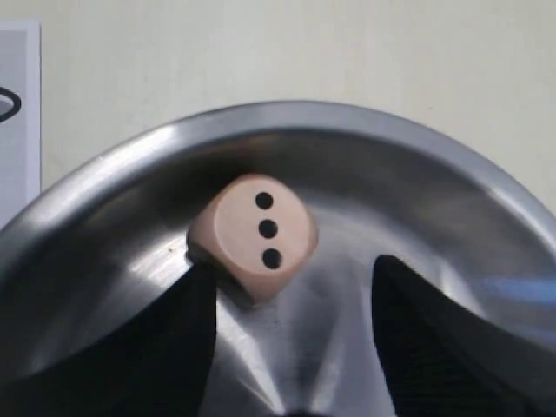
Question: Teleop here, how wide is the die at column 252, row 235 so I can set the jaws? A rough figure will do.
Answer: 3 centimetres

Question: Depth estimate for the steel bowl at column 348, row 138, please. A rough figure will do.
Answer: 12 centimetres

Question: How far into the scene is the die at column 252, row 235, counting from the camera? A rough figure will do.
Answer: 12 centimetres

